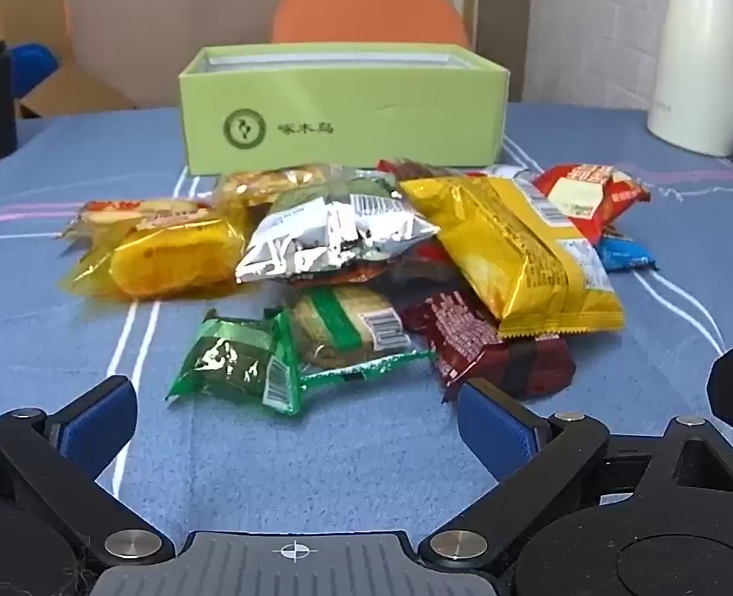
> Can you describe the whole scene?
A pile of wrapped snacks in yellow, silver, green, red and blue packets lies on a table covered with a blue cloth. A box stands behind the pile, with a pale rounded container off to the right. The black jaws of a gripper reach in from the bottom of the view.
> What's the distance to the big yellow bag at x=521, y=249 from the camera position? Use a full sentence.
Relative to the camera, the big yellow bag at x=521, y=249 sits at a depth of 0.240 m.
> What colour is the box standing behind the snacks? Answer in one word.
Green
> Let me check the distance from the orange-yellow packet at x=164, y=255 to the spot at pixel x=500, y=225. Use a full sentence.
The distance from the orange-yellow packet at x=164, y=255 to the spot at pixel x=500, y=225 is 0.173 m.
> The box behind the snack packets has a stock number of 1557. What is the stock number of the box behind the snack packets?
Stock number 1557
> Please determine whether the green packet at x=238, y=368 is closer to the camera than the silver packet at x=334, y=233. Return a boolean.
True
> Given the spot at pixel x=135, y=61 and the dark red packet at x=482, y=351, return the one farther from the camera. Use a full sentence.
In this photo, of the spot at pixel x=135, y=61 and the dark red packet at x=482, y=351, the more distant one is the spot at pixel x=135, y=61.
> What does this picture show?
It shows a robot gripper facing a heap of packaged snacks on a cloth-covered table, with a box behind them.
